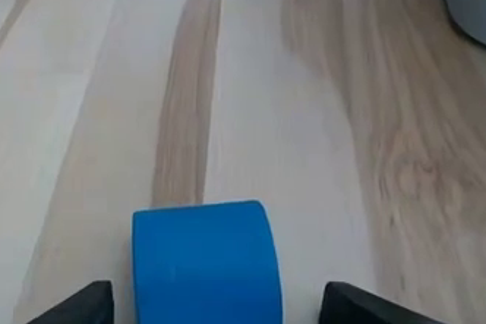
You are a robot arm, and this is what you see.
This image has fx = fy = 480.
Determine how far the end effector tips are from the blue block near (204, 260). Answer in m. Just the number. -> 0.026
